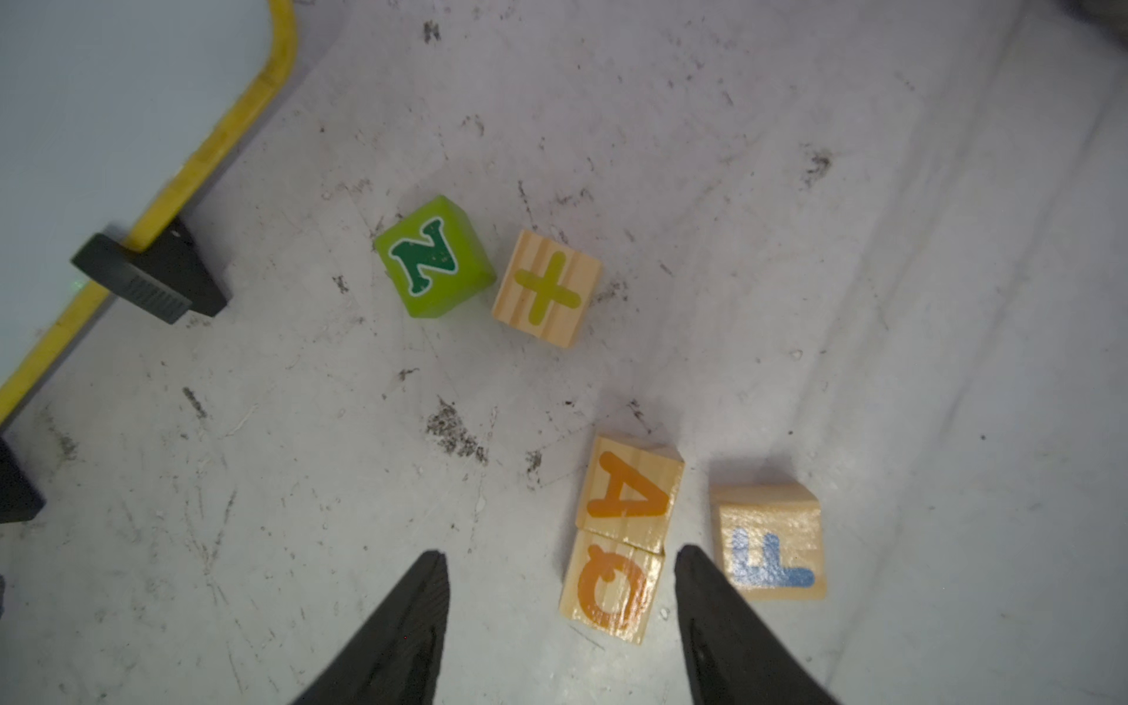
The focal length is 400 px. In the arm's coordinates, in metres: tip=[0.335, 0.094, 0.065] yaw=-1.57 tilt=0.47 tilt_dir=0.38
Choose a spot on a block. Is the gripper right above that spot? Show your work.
Block: at (432, 253)
Where the gripper would land: (581, 502)
Error right in the image ≈ -0.050 m
Error up in the image ≈ 0.078 m
Image right, in the arm's axes = (cos(yaw), sin(yaw)) = (cos(-1.57), sin(-1.57)) = (0.001, -1.000)
Image up, in the arm's axes = (-sin(yaw), cos(yaw)) = (1.000, 0.001)
Move = error right · image right + error up · image up = -0.050 · (0.001, -1.000) + 0.078 · (1.000, 0.001) = (0.078, 0.050) m
Goal = tip + move = (0.335, 0.094) + (0.078, 0.050) = (0.413, 0.144) m
Length of the move = √(0.078² + 0.050²) = 0.093 m
Lined up (within 0.02 m)? 0.093 ≥ 0.02, so no
